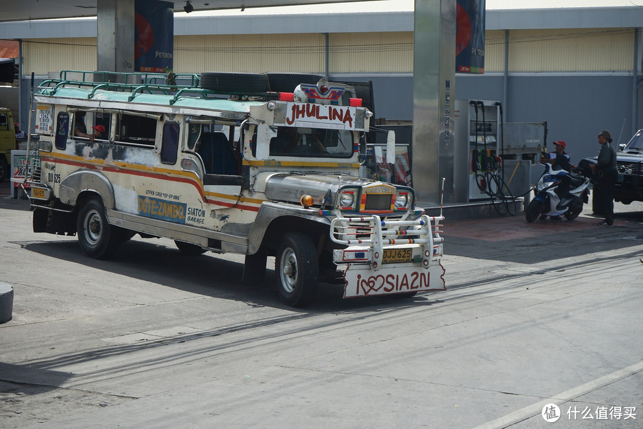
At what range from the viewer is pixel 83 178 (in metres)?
12.5

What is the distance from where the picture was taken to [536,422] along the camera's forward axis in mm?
5434

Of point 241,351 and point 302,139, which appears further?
point 302,139

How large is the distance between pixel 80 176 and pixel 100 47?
30.6 feet

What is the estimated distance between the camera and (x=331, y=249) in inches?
377

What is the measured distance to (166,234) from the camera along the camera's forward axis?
1127 cm

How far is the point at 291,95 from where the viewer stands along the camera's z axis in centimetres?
1027

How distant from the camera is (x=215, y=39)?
38312 mm

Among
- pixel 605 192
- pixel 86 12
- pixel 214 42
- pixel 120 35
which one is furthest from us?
pixel 214 42

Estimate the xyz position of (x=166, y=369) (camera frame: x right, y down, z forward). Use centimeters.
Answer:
(-135, 135, 687)

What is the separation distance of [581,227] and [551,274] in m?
6.10

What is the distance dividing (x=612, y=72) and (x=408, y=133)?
1384 cm

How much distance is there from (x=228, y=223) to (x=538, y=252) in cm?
641

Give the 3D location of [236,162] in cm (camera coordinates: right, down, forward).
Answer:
(-112, -68, 1038)

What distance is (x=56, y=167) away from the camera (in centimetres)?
1302

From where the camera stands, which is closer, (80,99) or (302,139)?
(302,139)

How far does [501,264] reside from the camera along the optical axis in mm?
12891

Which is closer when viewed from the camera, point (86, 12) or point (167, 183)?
point (167, 183)

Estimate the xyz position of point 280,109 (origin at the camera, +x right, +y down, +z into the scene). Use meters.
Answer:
(-0.52, -1.34, 10.13)

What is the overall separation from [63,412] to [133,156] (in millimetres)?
6498

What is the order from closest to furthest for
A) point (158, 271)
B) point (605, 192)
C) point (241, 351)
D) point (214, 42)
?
point (241, 351), point (158, 271), point (605, 192), point (214, 42)

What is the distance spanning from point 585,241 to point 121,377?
11.2m

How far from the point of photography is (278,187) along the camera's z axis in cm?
984
